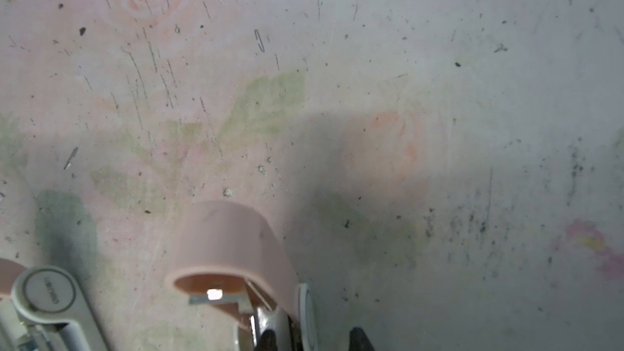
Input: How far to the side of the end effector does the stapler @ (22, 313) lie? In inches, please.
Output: 4.6 inches to the left, more or less.
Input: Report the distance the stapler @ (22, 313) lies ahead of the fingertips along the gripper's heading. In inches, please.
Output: 0.6 inches more.
